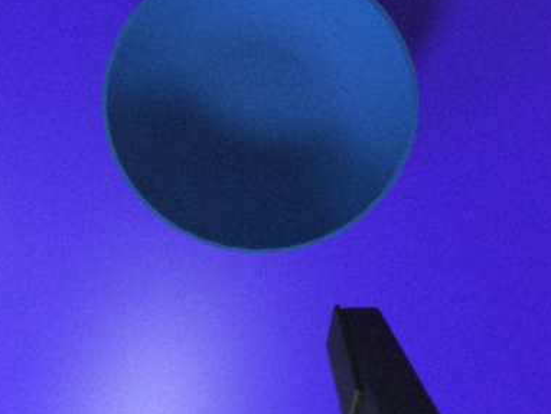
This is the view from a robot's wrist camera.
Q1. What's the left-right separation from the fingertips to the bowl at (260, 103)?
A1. right by 0.044 m

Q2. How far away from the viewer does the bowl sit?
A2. 0.321 m

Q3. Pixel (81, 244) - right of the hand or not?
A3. no

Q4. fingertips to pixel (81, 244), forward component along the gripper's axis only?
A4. 0.224 m

